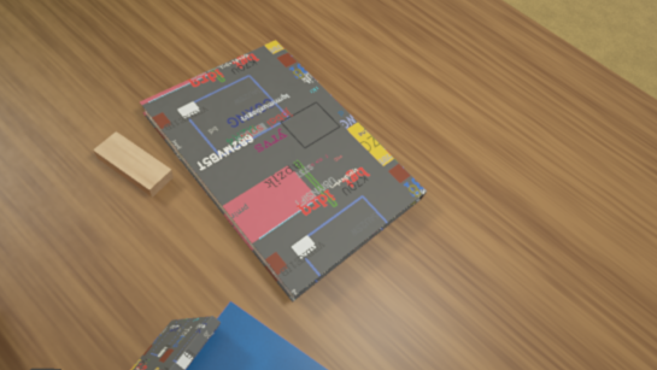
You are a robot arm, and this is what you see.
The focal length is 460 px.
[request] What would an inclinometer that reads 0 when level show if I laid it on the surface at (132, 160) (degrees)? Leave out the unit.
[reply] 0
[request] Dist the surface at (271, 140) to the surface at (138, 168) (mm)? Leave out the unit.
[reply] 96
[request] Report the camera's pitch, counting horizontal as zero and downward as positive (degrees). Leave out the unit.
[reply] 59
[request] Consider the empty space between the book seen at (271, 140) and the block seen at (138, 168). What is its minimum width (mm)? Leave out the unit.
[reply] 11
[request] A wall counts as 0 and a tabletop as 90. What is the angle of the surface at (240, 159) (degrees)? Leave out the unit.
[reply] 90
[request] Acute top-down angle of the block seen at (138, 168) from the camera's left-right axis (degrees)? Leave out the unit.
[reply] 33
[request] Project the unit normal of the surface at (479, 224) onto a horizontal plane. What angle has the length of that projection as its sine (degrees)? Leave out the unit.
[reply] 0
